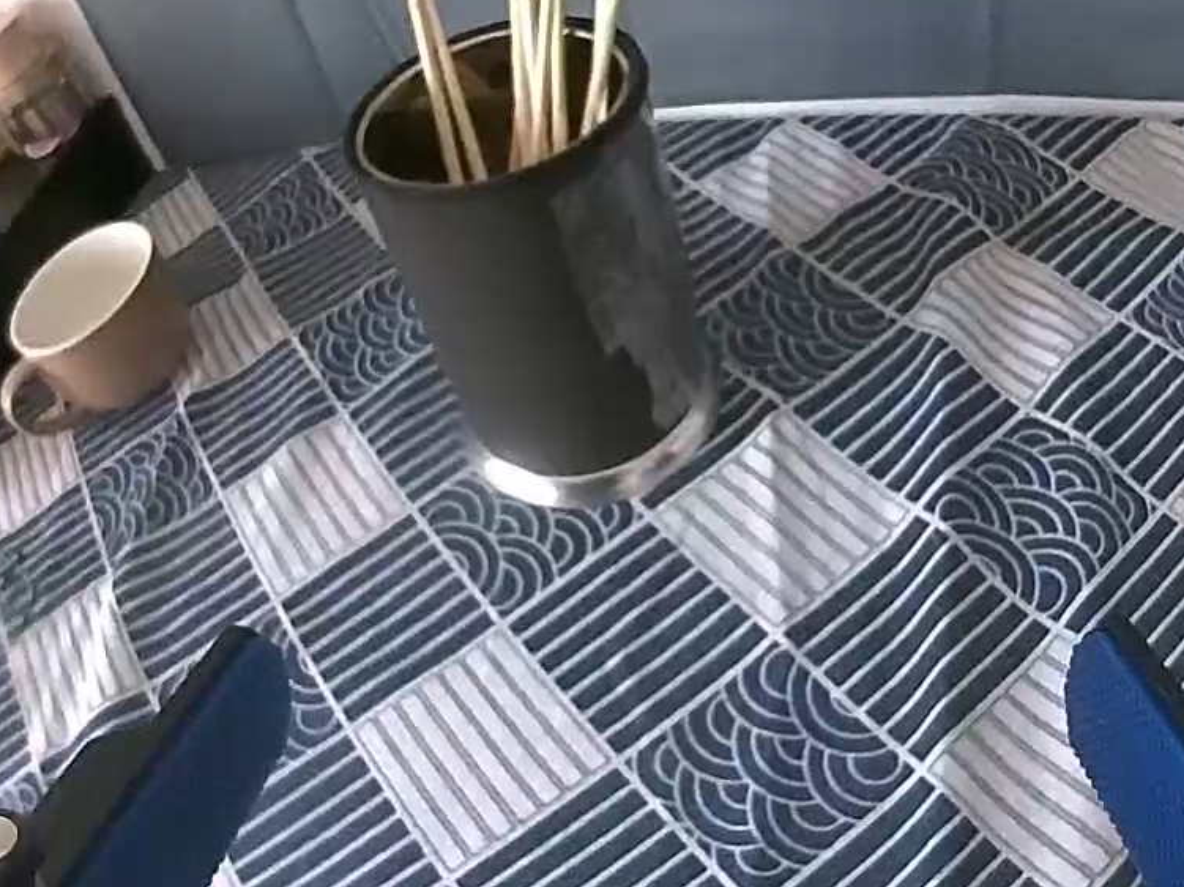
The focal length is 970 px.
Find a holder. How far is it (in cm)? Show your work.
Location: (543, 292)
Endpoints: (411, 305), (684, 240)
Size in pixels = sqrt((684 - 411)**2 + (305 - 240)**2) = 281 px
True size ~ 10.2 cm
Depth = focal length * true size / size in pixels = 970 * 10.2 / 281 = 35.2 cm
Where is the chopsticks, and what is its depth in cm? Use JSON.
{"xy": [528, 70], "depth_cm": 34.7}
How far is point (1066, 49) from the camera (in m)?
0.49
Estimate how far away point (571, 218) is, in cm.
30.4
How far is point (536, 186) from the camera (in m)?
0.29
